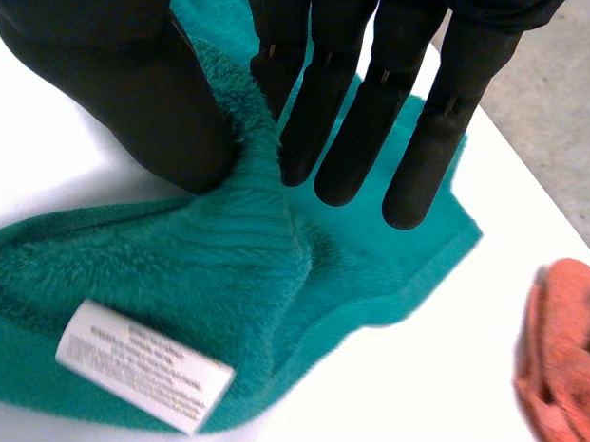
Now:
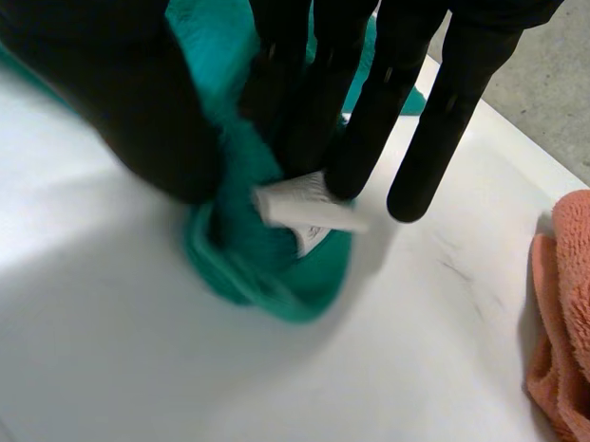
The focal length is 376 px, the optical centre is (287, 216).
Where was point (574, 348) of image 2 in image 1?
[544, 367]
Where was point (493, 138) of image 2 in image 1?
[516, 194]
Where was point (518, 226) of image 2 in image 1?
[523, 277]
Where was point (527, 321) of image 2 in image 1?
[519, 344]
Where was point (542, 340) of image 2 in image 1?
[526, 357]
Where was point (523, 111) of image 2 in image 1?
[543, 165]
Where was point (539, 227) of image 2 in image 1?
[536, 278]
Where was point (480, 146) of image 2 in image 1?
[506, 204]
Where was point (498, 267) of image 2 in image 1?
[508, 309]
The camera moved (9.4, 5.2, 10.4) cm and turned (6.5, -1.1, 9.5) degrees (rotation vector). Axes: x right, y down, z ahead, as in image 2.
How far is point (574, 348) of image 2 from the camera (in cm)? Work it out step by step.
Match in image 1: (544, 367)
Lens distortion: small
Corrected for the turn = (544, 367) rotated by (-6.5, 1.1, -9.5) degrees = (594, 372)
Shift in y = 372 − 348 = 24 px
Pixels from centre = 372 − 216 = 156 px
Depth = (focal length × move down − pixels from centre × move ahead) / shift = (376 × 5.2 − 156 × 10.4) / 24 = (1955.2 − 1622.4) / 24 = 332.8 / 24 = 13.9 cm
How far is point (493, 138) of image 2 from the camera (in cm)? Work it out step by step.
Match in image 1: (516, 194)
Lens distortion: small
Corrected for the turn = (516, 194) rotated by (-6.5, 1.1, -9.5) degrees = (521, 198)
Shift in y = 198 − 138 = 60 px
Pixels from centre = 198 − 216 = -18 px
Depth = (focal length × move down − pixels from centre × move ahead) / shift = (376 × 5.2 − (-18) × 10.4) / 60 = (1955.2 − (-187.2)) / 60 = 2142.4 / 60 = 35.7 cm
